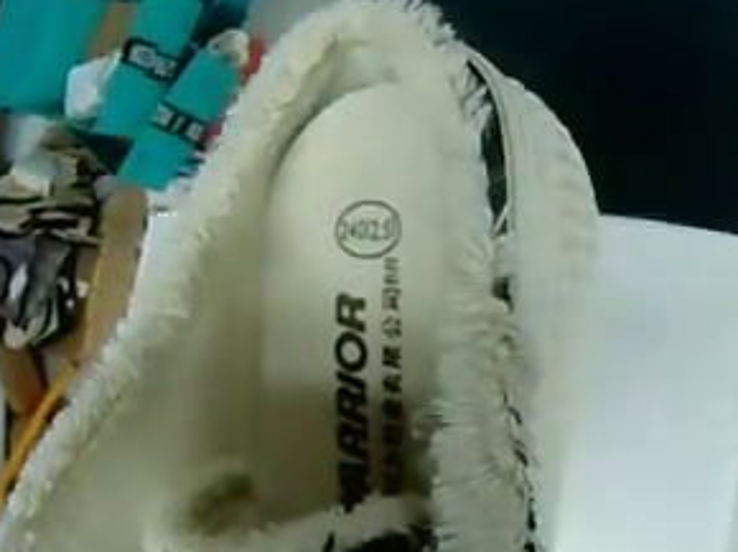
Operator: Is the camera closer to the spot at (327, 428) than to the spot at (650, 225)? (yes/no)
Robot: yes
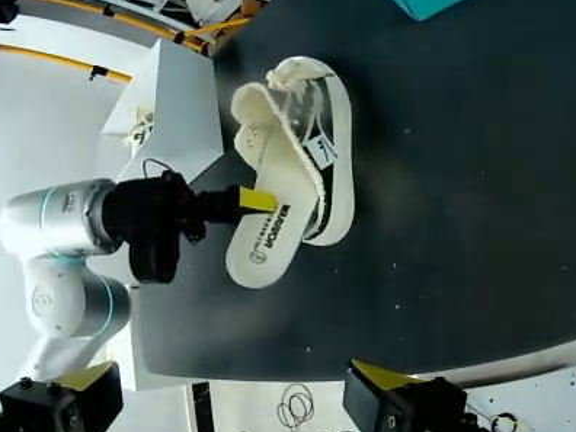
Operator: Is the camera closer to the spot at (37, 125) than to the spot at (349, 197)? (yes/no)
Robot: no
